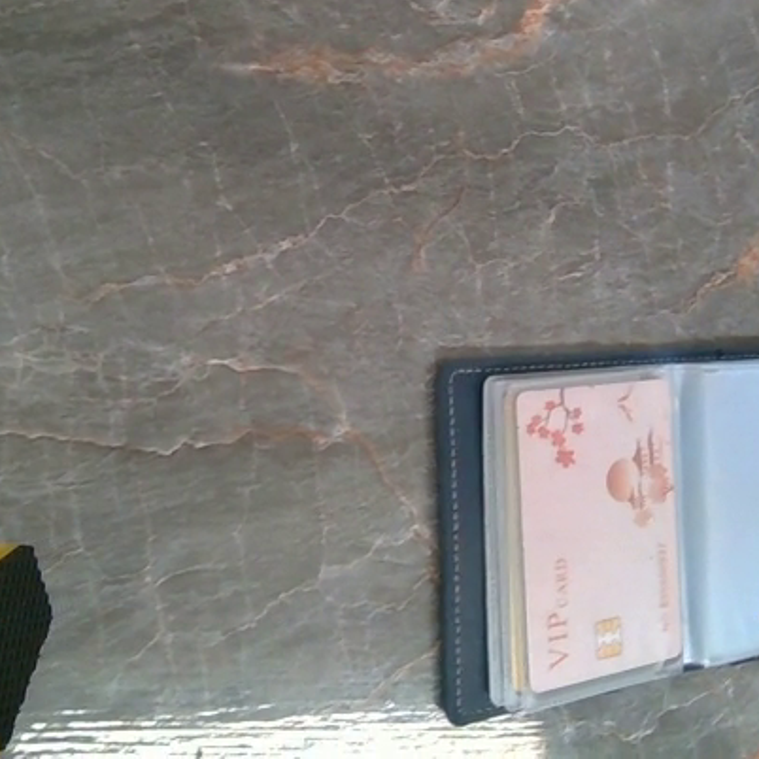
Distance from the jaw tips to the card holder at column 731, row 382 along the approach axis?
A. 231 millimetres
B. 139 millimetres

B

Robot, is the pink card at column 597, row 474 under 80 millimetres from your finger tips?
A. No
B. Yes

A

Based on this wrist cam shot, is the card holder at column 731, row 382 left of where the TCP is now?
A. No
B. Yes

A

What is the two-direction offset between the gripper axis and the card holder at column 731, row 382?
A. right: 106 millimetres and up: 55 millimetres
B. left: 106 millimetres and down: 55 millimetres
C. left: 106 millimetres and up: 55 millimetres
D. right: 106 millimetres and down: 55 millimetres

D

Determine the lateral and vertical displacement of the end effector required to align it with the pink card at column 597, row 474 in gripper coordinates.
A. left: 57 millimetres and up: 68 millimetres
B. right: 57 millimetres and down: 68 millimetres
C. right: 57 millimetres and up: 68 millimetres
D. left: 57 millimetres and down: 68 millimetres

B

